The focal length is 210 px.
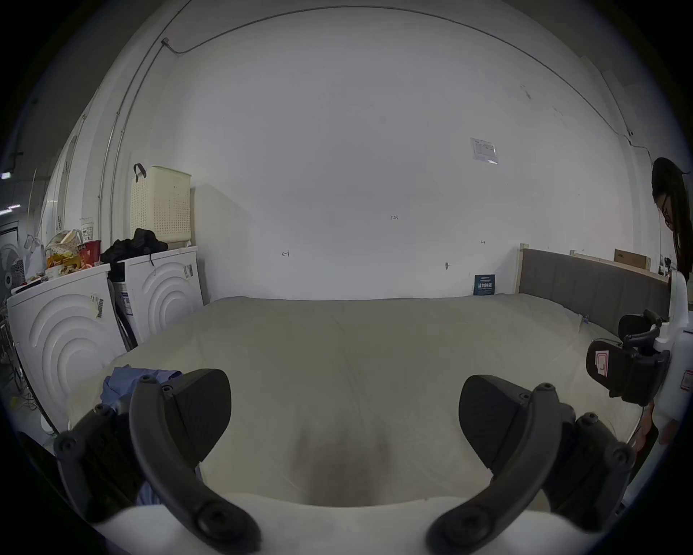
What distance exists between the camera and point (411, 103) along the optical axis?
0.956m

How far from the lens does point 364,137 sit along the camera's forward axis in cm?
102.6

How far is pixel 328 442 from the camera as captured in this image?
0.297 m

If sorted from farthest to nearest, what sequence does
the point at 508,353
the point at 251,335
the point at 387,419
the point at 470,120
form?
the point at 470,120 > the point at 251,335 > the point at 508,353 > the point at 387,419

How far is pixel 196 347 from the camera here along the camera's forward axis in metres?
0.571

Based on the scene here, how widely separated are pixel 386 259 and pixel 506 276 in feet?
2.972

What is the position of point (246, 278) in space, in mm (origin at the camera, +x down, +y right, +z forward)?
(-3, -646, 1218)

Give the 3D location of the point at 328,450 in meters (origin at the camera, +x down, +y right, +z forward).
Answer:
(0.305, -0.032, 0.279)

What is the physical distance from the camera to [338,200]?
3.648ft

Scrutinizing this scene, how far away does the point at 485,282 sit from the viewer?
117.9 centimetres

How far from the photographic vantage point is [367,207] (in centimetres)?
111.6

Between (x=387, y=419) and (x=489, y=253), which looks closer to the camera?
(x=387, y=419)

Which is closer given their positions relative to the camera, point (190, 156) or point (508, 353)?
point (508, 353)

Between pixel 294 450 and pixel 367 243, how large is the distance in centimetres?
103.8

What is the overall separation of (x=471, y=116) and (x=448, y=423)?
5.503 ft

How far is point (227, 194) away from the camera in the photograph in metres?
1.113

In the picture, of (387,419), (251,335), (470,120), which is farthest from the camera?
(470,120)

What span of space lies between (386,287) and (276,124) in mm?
1252

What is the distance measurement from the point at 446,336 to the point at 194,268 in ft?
4.574

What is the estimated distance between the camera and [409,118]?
98.4 centimetres

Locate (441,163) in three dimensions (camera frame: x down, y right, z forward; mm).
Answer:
(-705, 574, 1040)

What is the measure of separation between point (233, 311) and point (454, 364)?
1004 millimetres

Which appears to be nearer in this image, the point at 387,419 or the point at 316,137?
the point at 387,419
